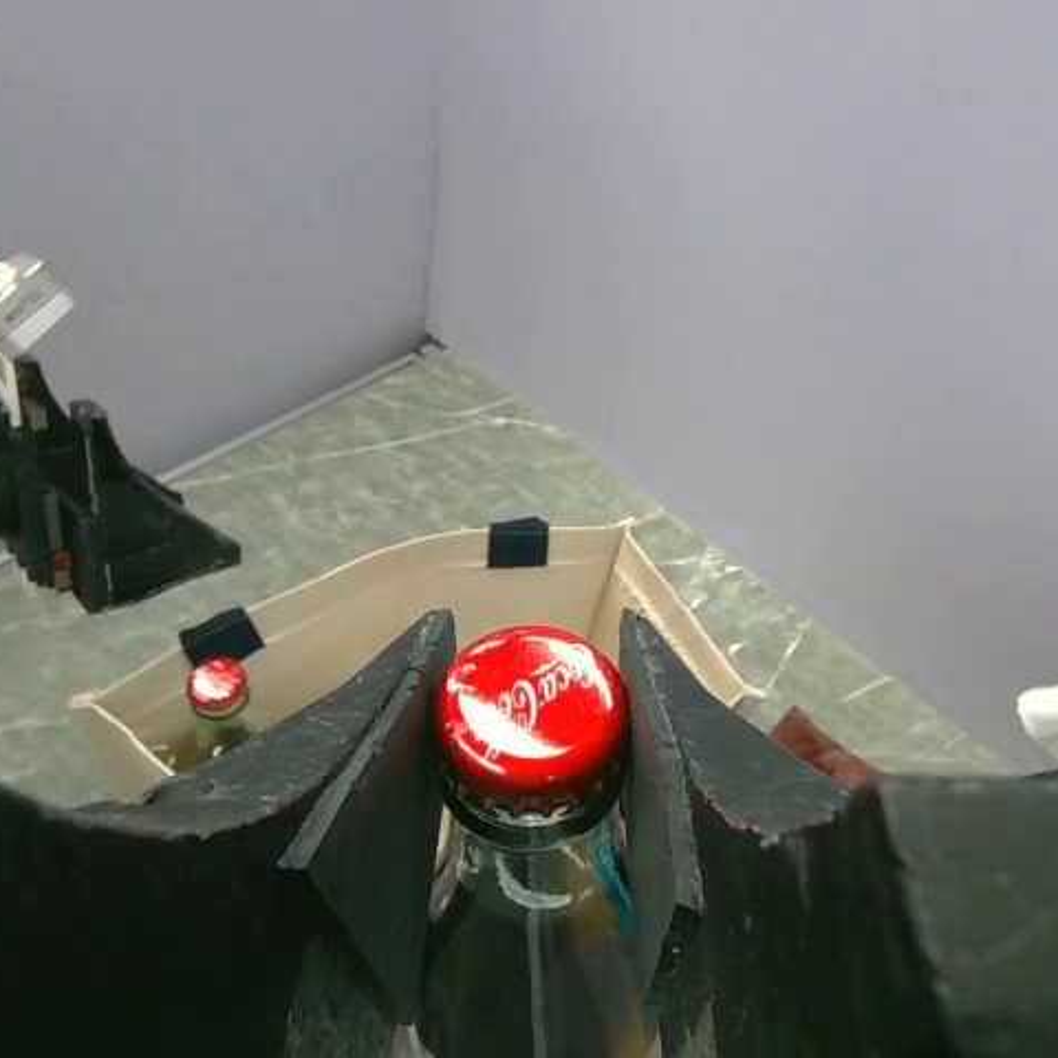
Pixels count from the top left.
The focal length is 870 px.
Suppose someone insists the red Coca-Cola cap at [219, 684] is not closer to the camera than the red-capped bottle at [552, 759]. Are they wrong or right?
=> Right
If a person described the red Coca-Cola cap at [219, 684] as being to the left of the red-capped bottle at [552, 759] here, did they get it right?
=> Yes
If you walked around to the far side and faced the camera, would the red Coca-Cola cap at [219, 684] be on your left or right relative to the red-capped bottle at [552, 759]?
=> Right
